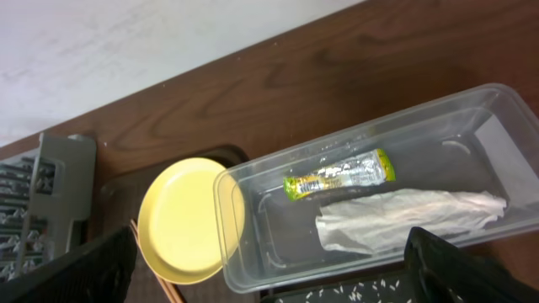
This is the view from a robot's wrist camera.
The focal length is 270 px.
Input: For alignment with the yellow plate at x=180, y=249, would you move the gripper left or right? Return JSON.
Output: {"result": "left"}
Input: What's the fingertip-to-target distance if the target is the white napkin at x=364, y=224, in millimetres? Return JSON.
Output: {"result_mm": 258}
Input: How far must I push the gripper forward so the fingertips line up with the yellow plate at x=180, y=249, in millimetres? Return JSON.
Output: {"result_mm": 244}
